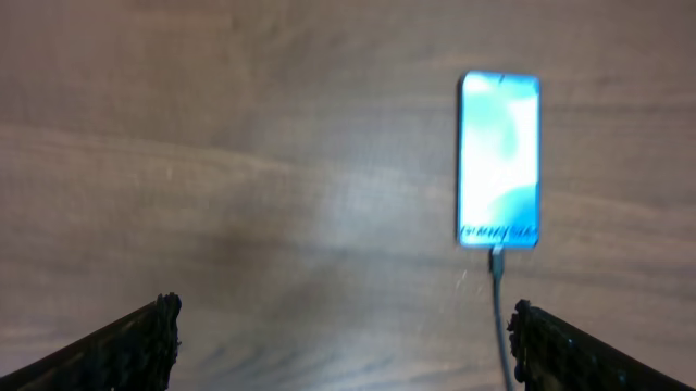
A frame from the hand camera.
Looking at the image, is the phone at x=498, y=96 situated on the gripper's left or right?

Right.

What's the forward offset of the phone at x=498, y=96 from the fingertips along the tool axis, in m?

About 0.259 m.

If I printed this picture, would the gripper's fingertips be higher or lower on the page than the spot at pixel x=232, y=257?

Lower.

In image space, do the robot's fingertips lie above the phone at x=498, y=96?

No.

